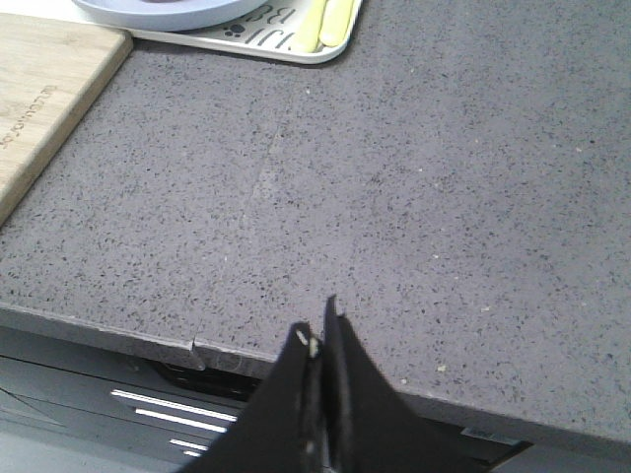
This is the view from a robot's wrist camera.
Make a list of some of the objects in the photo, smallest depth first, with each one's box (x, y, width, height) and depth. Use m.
1. wooden cutting board: [0, 14, 132, 212], 0.410 m
2. yellow utensil: [290, 0, 36, 53], 0.430 m
3. white tray: [0, 0, 363, 64], 0.446 m

